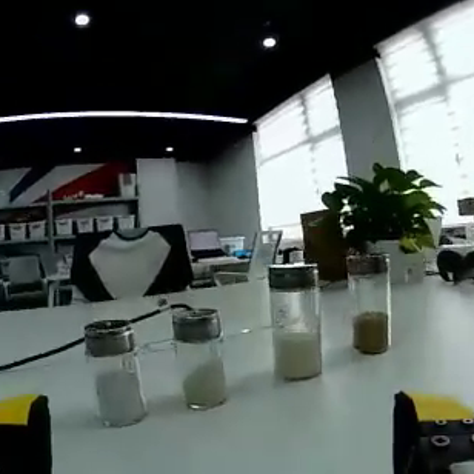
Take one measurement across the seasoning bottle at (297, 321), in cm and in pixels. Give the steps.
Real span ≈ 4.8 cm
Endpoints: (273, 323), (319, 320)
Span in the image = √((319 - 273)² + (323 - 320)²) = 46 px
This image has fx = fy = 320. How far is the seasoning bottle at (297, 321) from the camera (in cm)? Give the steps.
Depth = focal length · real span / span in the image = 320 · 4.8 / 46 = 33.4 cm
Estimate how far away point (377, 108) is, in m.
2.444
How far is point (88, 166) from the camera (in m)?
4.901
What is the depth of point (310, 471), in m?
0.170
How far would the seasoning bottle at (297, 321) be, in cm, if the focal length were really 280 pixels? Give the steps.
Depth = focal length · real span / span in the image = 280 · 4.8 / 46 = 29.2 cm
